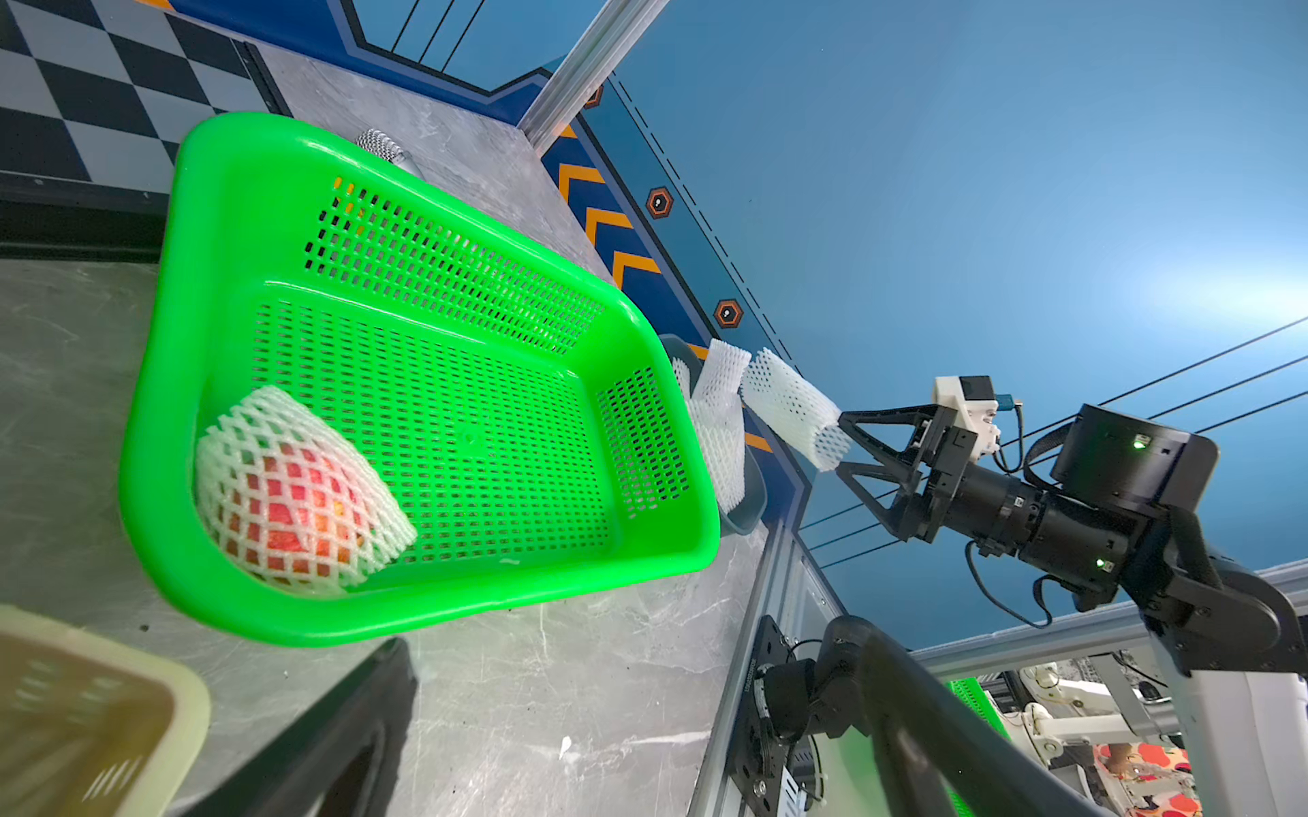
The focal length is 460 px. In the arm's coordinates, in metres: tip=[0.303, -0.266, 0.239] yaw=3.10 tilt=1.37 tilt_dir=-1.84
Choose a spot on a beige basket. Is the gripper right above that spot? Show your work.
Beige basket: pixel (102, 710)
Going straight down, the gripper lands at: (272, 788)
Error right in the picture ≈ -0.069 m
Error up in the picture ≈ 0.008 m
Picture right, in the arm's axes = (cos(yaw), sin(yaw)) = (cos(3.10), sin(3.10)) = (-0.999, 0.042)
Picture up, in the arm's axes = (-sin(yaw), cos(yaw)) = (-0.042, -0.999)
Move = error right × picture right + error up × picture up = -0.069 × (-0.999, 0.042) + 0.008 × (-0.042, -0.999) = (0.069, -0.011) m
Goal = tip + move = (0.303, -0.266) + (0.069, -0.011) = (0.372, -0.277) m
Length of the move = √(0.069² + (-0.011)²) = 0.070 m
Lined up (within 0.02 m)? 0.070 ≥ 0.02, so no
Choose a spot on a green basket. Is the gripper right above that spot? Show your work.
Green basket: pixel (343, 287)
Going straight down, the gripper lands at: (272, 788)
Error right in the picture ≈ -0.093 m, ignoring height (the point only appears right of the landing spot because of the viewpoint)
Error up in the picture ≈ 0.257 m
Picture right, in the arm's axes = (cos(yaw), sin(yaw)) = (cos(3.10), sin(3.10)) = (-0.999, 0.042)
Picture up, in the arm's axes = (-sin(yaw), cos(yaw)) = (-0.042, -0.999)
Move = error right × picture right + error up × picture up = -0.093 × (-0.999, 0.042) + 0.257 × (-0.042, -0.999) = (0.082, -0.261) m
Goal = tip + move = (0.303, -0.266) + (0.082, -0.261) = (0.385, -0.527) m
Length of the move = √(0.082² + (-0.261)²) = 0.274 m
Lined up (within 0.02 m)? 0.274 ≥ 0.02, so no
